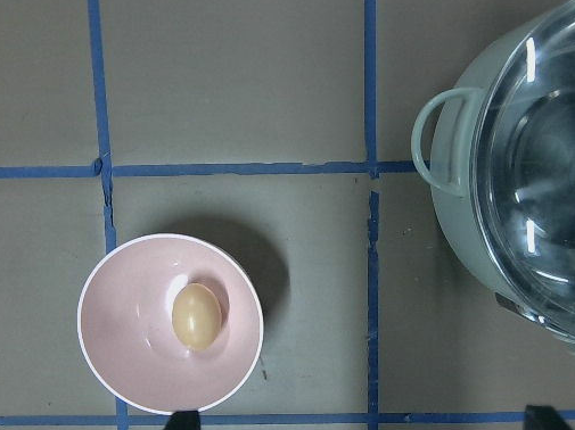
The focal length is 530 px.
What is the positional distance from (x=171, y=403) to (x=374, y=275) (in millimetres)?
207

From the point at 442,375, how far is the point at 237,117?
306 mm

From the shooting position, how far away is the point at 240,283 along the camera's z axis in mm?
455

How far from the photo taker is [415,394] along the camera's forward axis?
1.609 ft

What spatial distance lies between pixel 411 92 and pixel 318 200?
0.126 metres

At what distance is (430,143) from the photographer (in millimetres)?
464

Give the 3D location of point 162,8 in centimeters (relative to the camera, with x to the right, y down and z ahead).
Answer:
(-10.8, -17.9, 47.2)

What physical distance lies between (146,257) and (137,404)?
0.396 feet

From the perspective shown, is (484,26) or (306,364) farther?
(306,364)

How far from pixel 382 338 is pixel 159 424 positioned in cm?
23.0

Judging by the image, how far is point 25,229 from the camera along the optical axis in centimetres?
50.0

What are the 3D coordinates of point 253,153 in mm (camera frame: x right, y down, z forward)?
(-30, -56, 479)

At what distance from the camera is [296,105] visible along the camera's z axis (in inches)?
18.57

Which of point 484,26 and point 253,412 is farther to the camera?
point 253,412

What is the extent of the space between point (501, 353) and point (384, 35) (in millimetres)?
309

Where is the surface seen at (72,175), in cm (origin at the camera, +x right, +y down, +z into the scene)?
(-19.5, -3.5, 49.2)

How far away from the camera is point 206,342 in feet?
1.513

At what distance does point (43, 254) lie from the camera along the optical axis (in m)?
0.502

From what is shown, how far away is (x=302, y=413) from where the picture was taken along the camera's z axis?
500mm

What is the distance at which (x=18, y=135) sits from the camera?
1.611ft
